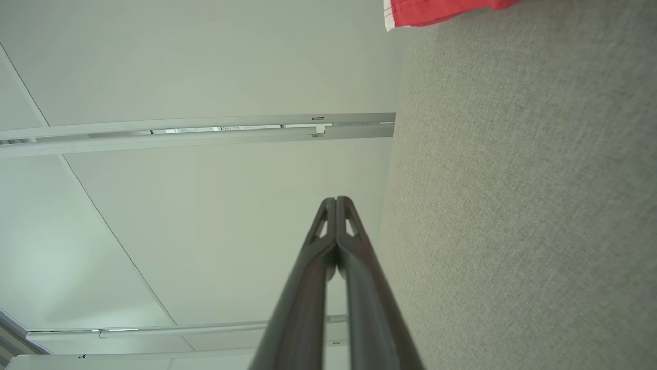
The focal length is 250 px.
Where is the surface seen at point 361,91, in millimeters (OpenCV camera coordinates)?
(80, -228, 618)

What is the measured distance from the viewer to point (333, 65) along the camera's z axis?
0.580 meters

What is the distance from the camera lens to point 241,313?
1056mm

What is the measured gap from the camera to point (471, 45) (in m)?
0.188

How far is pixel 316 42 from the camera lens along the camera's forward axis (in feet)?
1.813

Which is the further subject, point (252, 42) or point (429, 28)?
point (252, 42)

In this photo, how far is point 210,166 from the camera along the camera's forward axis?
697 mm

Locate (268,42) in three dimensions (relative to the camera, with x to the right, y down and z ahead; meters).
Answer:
(-0.132, -0.312, 0.547)

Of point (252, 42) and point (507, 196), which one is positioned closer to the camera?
point (507, 196)

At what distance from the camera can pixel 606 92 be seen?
0.102 m

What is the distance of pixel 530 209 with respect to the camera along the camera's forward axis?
0.144 m

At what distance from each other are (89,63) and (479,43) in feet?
2.518

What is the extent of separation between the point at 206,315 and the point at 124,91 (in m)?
0.906

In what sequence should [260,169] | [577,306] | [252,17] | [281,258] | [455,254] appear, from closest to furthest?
1. [577,306]
2. [455,254]
3. [252,17]
4. [260,169]
5. [281,258]

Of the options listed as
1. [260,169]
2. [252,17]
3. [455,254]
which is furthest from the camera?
[260,169]

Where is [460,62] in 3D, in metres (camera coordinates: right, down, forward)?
(0.107, -0.099, 0.202)

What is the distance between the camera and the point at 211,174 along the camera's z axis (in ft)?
2.332

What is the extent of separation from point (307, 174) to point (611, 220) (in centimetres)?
64.9

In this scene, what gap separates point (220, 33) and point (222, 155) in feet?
0.961

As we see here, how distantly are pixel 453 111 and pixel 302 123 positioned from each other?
1.567 ft

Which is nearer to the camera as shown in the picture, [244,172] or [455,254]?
[455,254]

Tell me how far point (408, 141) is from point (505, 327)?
211mm

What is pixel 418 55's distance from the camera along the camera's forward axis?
27.9cm
